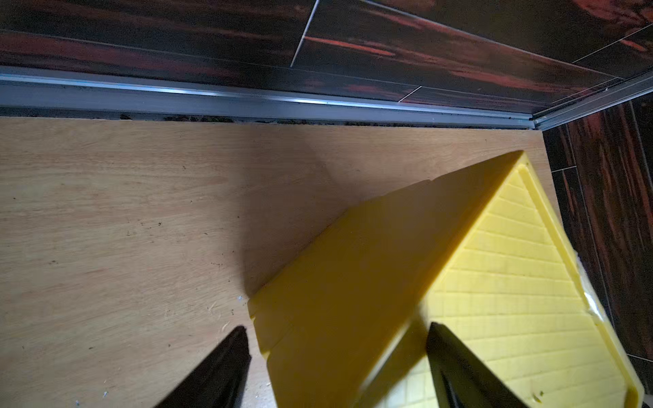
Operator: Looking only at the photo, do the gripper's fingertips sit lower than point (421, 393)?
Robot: no
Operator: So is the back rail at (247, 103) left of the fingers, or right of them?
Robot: left
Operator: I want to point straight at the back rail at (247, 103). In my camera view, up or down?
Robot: up
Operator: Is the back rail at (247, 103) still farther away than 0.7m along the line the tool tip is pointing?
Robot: no
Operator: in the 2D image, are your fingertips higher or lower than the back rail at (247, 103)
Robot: lower
